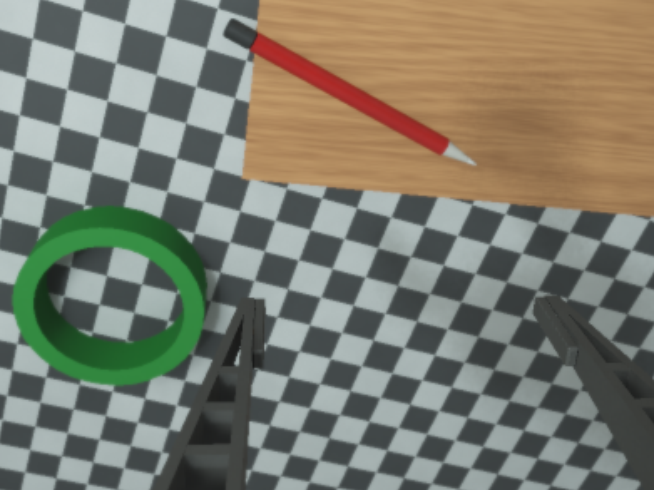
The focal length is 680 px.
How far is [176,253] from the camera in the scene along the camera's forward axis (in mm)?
338

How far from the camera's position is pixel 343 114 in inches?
13.05

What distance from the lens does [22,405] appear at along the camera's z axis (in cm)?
40.4

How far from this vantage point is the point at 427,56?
321 millimetres

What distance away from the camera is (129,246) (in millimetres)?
331

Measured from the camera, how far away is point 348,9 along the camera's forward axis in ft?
1.01

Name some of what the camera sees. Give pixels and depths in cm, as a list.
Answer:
- pen (342, 89): 31.5 cm

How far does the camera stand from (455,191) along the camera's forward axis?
1.174ft

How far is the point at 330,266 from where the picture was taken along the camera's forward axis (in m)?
0.38

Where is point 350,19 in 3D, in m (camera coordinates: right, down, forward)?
(0.011, -0.104, 0.309)
